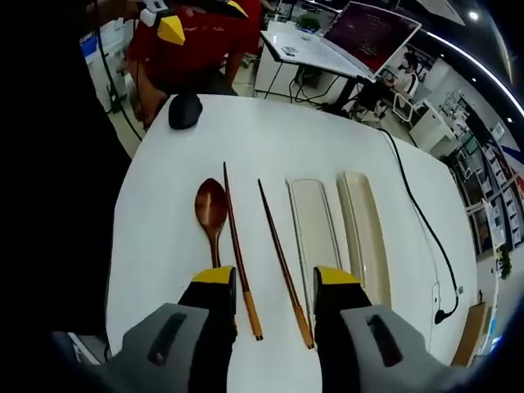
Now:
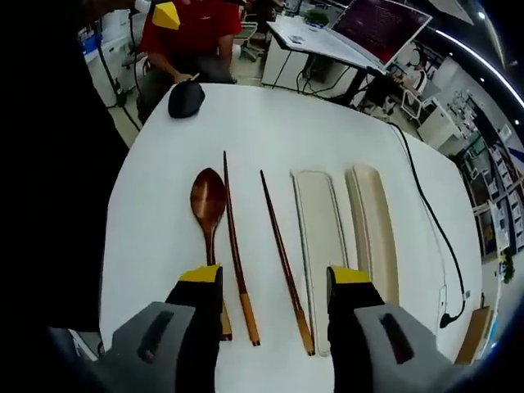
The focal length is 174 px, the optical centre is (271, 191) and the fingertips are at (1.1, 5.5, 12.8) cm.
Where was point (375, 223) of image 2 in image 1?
[365, 226]
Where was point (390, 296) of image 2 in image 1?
[381, 296]
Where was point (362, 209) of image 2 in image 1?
[352, 213]
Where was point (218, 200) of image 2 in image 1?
[220, 208]
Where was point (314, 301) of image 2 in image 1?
[311, 299]
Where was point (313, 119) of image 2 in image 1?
[306, 130]
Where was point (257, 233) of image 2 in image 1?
[257, 238]
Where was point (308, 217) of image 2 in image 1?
[303, 222]
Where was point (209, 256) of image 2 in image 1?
[214, 260]
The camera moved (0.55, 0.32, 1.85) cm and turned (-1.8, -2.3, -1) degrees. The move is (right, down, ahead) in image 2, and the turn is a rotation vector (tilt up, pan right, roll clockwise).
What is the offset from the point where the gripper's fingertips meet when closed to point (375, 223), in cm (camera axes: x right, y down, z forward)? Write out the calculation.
In image 1: (365, 226)
Lens distortion: too large to triangulate
Depth ≈ 20.1 cm
Right of the camera ≈ 14.0 cm
Down from the camera ≈ 4.3 cm
From the fingertips = (right, down, depth) - fingertips = (14.0, 4.3, 20.1) - (1.1, 5.5, 12.8) = (12.9, -1.2, 7.3) cm
Between the fingers? no
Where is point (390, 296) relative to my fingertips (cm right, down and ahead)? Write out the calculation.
In image 1: (381, 296)
Lens distortion: too large to triangulate
Depth ≈ 14.9 cm
Right of the camera ≈ 14.9 cm
Down from the camera ≈ 13.3 cm
From the fingertips = (right, down, depth) - fingertips = (14.9, 13.3, 14.9) - (1.1, 5.5, 12.8) = (13.8, 7.8, 2.1) cm
Between the fingers? no
